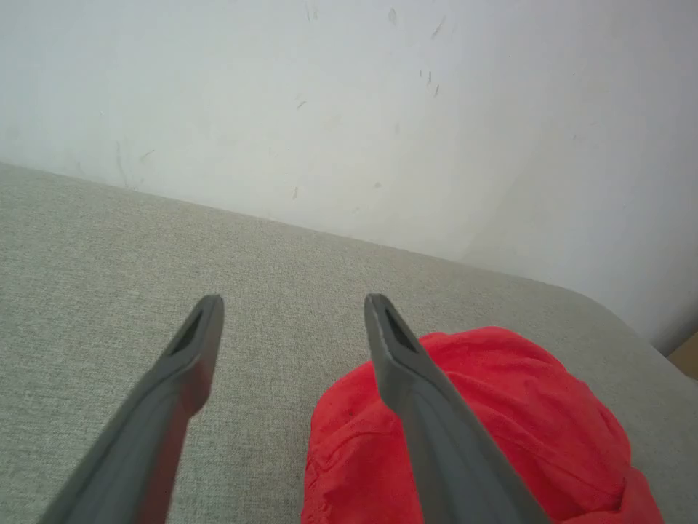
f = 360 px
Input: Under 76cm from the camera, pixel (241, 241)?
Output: yes
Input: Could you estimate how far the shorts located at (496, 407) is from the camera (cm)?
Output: 22.3cm
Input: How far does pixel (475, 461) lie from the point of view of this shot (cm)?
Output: 6.2cm
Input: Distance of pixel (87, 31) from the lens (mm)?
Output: 407mm
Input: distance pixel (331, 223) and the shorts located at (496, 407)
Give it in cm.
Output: 44.6cm
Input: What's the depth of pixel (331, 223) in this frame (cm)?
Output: 62.3cm
